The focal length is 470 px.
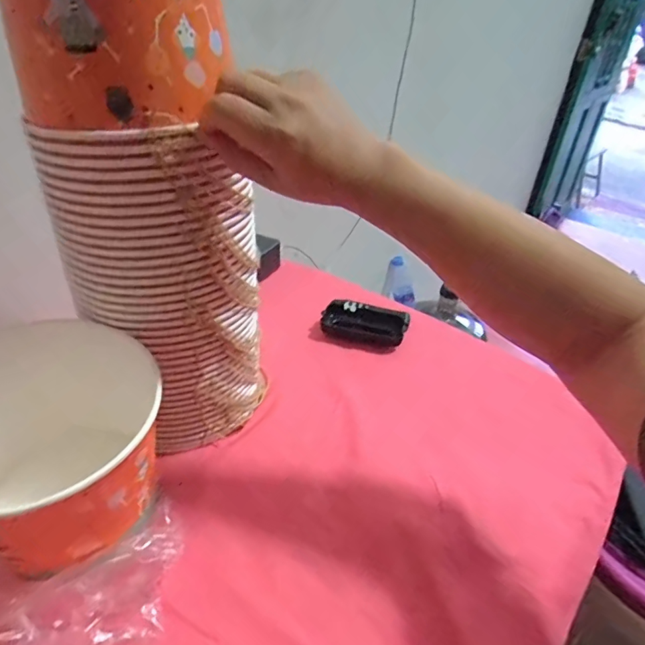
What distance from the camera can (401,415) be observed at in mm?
516

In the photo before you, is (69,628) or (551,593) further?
(551,593)

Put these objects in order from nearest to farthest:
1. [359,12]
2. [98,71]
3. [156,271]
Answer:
1. [98,71]
2. [156,271]
3. [359,12]

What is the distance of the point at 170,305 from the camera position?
14.59 inches

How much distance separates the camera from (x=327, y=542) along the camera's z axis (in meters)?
0.401

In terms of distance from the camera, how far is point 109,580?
1.122ft

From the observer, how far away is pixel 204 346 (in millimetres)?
405

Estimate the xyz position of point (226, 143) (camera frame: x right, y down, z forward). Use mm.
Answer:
(-60, -111, 295)

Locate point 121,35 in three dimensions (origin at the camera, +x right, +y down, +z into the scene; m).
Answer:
(-0.118, -0.168, 0.278)

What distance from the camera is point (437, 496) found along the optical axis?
434mm

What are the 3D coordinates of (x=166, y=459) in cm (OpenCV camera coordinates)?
(-14.7, 12.9, 44.7)

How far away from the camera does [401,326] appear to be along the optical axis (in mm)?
633

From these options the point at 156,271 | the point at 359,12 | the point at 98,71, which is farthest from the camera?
the point at 359,12

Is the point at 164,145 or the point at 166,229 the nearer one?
the point at 164,145

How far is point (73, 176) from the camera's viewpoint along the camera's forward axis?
12.44 inches

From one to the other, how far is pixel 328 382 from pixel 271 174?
1.042 feet

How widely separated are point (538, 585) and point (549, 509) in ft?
0.266

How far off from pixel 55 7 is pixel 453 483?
464 millimetres

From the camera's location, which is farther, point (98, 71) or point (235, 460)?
point (235, 460)

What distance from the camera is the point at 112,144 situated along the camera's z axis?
30.4cm

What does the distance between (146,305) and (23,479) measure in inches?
6.30

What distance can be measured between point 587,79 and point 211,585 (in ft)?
8.965

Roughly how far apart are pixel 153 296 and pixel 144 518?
18.0 cm
